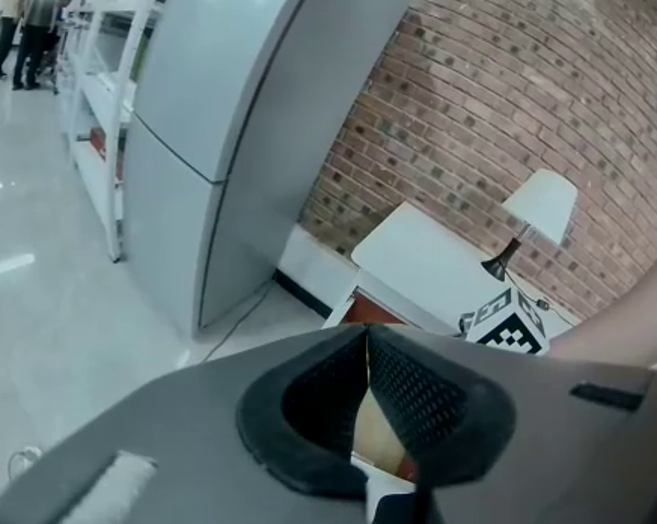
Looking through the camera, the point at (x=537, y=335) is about 16.9 centimeters away.
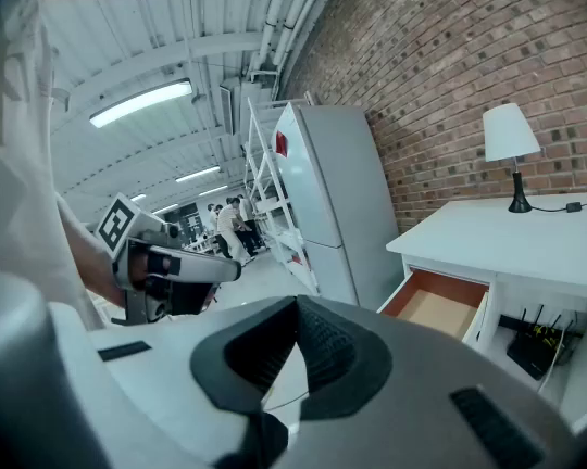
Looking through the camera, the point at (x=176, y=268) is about 14.9 centimeters away.
